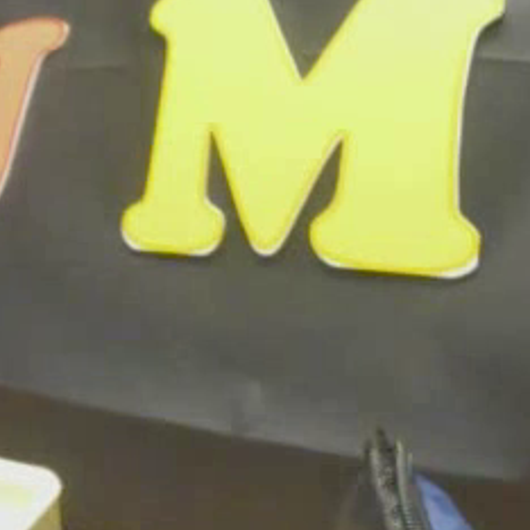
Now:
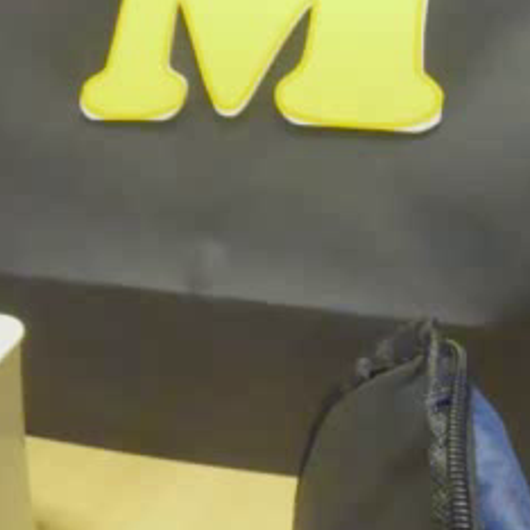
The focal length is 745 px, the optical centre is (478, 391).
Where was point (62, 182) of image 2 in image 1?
[108, 312]
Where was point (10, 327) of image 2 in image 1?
[48, 482]
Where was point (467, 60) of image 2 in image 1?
[505, 197]
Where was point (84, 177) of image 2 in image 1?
[130, 309]
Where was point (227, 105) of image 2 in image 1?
[264, 243]
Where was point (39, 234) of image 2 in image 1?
[90, 364]
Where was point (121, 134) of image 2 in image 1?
[162, 267]
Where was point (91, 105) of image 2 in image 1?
[133, 234]
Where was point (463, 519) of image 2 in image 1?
moved
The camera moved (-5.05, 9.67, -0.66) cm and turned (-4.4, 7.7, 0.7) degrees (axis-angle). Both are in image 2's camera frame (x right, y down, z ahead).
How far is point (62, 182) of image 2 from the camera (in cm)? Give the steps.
Match in image 1: (108, 312)
Lens distortion: too large to triangulate
Estimated depth ≈ 61.5 cm
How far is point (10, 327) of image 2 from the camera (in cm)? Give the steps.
Match in image 1: (48, 482)
Lens distortion: too large to triangulate
Estimated depth ≈ 42.6 cm
